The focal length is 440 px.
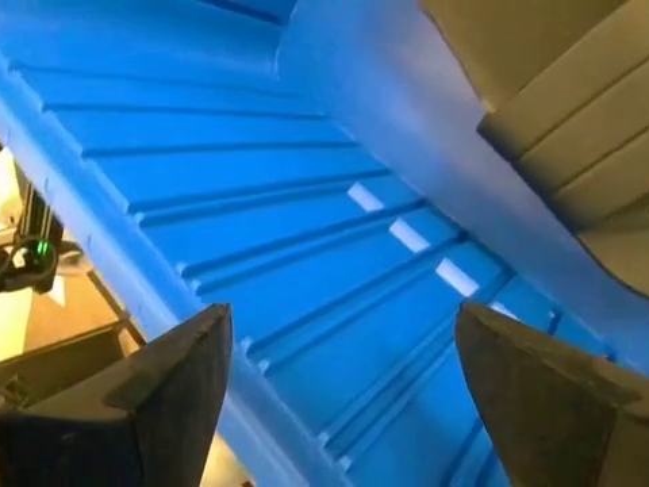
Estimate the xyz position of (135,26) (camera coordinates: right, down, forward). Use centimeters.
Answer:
(-10.2, -11.8, 23.2)

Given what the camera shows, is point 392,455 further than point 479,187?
No

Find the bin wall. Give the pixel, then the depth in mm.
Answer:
(271, 176), 208 mm

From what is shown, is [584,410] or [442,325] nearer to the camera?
[584,410]

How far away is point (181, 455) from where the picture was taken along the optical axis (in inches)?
2.90

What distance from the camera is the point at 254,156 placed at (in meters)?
0.215

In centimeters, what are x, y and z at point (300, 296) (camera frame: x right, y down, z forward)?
(-0.8, 1.9, 15.5)

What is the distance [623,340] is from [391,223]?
0.456 feet

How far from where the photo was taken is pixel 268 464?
4.34 inches

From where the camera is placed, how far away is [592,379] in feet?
0.223

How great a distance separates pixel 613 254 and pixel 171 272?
20.3 cm

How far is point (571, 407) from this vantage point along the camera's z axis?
2.67 inches

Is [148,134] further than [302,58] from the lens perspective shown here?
No

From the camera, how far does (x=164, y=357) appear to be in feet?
0.238

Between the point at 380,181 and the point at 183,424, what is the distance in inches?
8.47

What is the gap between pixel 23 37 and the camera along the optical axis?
18.7 cm

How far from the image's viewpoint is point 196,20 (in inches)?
10.28

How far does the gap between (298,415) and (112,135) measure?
12.9 centimetres
